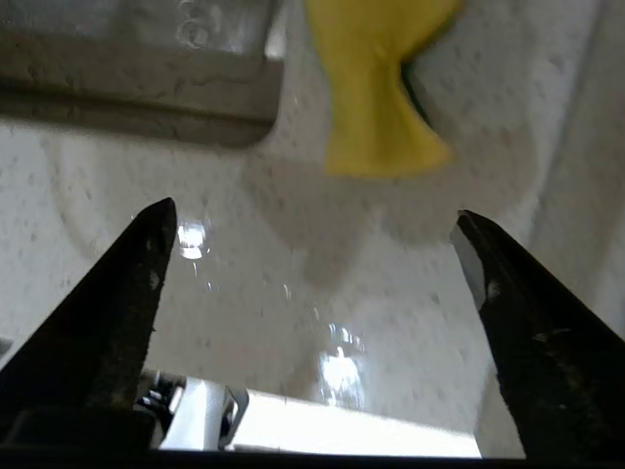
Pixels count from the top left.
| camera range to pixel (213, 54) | 16.6 centimeters |
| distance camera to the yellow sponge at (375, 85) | 15.4 centimeters |
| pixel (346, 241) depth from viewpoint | 17.6 centimeters |
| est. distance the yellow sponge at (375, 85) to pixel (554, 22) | 7.1 centimeters |
